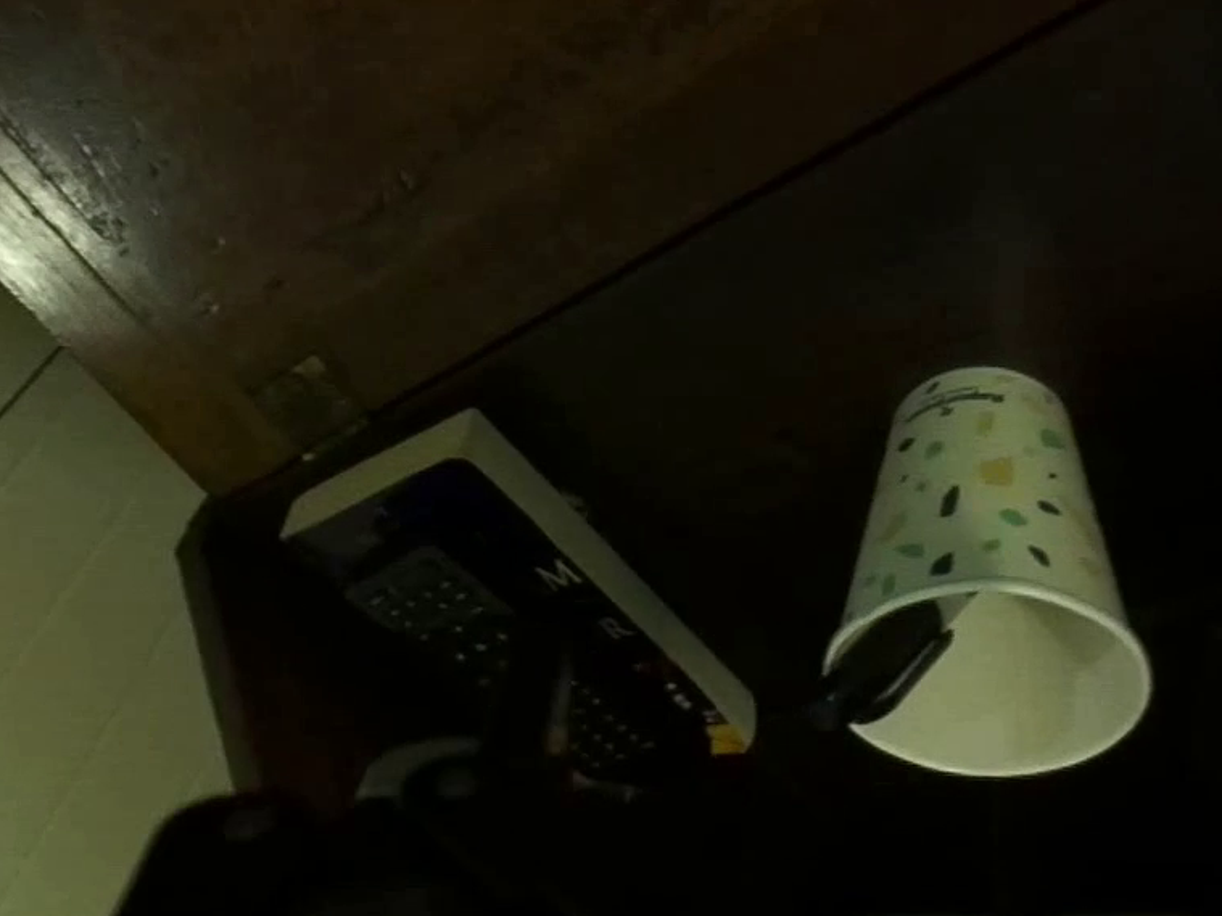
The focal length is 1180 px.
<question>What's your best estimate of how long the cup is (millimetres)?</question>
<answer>124</answer>
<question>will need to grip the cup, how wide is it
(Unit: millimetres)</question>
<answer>80</answer>
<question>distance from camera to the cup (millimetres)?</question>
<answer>326</answer>
